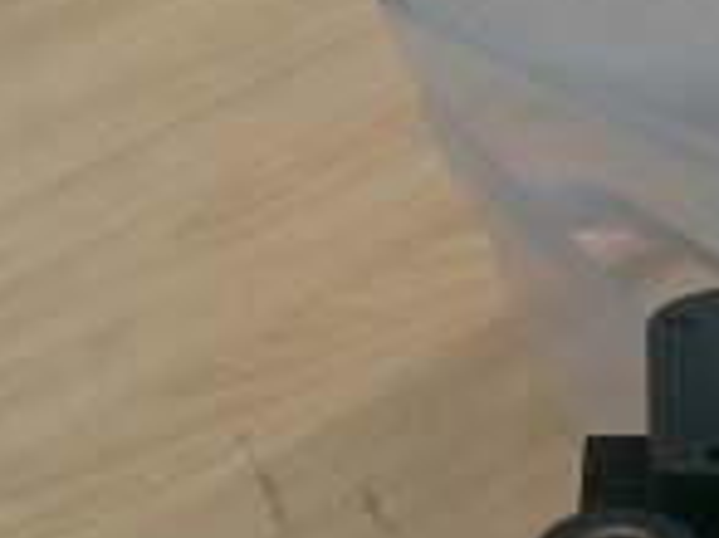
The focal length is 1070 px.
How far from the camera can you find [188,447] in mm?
298

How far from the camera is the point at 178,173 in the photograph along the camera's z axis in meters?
0.366

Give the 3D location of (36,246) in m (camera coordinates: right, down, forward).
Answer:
(-0.095, -0.006, 0.361)

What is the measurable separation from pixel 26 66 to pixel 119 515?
0.194 meters

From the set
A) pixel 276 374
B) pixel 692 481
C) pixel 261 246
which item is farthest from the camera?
pixel 261 246

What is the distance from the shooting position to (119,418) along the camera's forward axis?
12.22 inches

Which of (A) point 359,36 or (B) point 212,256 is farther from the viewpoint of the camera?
(A) point 359,36

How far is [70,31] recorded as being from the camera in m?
0.427

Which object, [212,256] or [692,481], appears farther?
[212,256]

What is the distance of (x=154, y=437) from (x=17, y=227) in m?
0.101

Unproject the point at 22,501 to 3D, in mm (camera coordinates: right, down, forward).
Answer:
(-84, 61, 302)

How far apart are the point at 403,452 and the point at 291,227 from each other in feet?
0.295

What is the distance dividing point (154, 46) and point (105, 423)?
0.156 m

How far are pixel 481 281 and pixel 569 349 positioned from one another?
0.047 m

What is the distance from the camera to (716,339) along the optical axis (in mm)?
102

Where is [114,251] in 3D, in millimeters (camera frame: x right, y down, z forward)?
(-71, -5, 351)

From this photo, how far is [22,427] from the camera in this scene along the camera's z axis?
31.7 centimetres

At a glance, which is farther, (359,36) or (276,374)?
(359,36)

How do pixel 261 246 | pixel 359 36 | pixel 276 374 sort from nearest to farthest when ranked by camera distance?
pixel 276 374 → pixel 261 246 → pixel 359 36

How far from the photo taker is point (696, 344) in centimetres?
10.1

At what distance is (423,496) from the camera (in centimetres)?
26.8

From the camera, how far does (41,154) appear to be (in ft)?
1.272

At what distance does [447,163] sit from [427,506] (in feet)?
0.375
